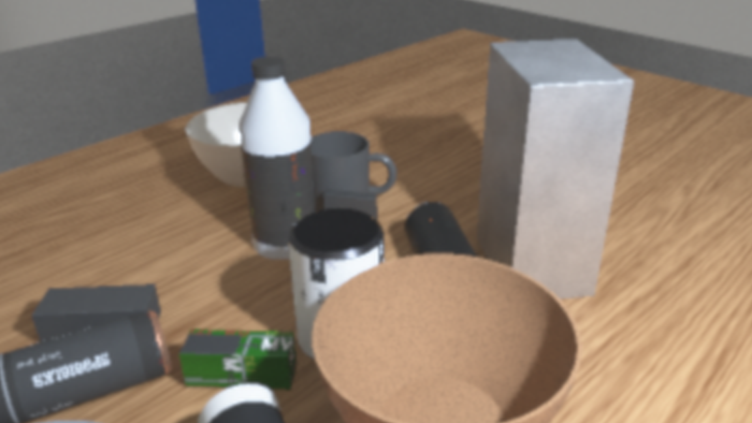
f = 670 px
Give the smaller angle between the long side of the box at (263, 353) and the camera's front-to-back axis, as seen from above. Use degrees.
85 deg
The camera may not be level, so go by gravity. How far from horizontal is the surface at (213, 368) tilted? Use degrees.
90 deg
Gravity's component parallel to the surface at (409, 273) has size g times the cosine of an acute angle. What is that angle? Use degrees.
10 deg
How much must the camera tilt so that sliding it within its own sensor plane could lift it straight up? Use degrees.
30 deg
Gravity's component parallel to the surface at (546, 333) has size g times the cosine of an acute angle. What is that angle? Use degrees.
17 deg
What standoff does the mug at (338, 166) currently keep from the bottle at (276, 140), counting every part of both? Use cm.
3 cm
